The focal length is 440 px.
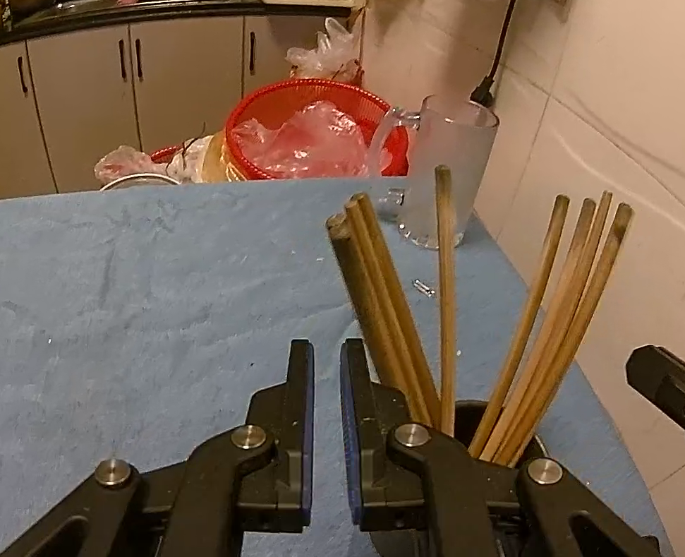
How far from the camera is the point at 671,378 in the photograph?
0.13 metres

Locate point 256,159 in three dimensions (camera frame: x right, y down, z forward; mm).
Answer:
(-138, -190, 671)

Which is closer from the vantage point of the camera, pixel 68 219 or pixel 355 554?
pixel 355 554

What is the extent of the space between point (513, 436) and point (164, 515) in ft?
0.61

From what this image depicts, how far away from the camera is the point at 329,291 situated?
0.40 m

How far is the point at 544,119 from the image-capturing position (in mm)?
520

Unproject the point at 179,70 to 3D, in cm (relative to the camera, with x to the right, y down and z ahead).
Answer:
(-51.8, -65.8, 119.7)

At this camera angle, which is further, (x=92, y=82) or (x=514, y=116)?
(x=92, y=82)

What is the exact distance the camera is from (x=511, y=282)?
1.473ft

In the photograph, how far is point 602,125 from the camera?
0.42 meters

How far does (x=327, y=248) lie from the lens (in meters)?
0.45

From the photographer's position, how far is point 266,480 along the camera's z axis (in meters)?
0.07

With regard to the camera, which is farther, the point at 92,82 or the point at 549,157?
the point at 92,82

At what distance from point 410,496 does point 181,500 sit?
0.130ft

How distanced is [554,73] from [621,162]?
16.1cm

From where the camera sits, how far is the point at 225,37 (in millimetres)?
1161

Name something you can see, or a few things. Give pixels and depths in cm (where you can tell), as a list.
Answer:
- dark cup (465, 416): 22.0 cm
- chopsticks (532, 321)
- frosted glass mug (460, 173)
- red basket (312, 103)

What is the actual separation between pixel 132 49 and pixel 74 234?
1028mm
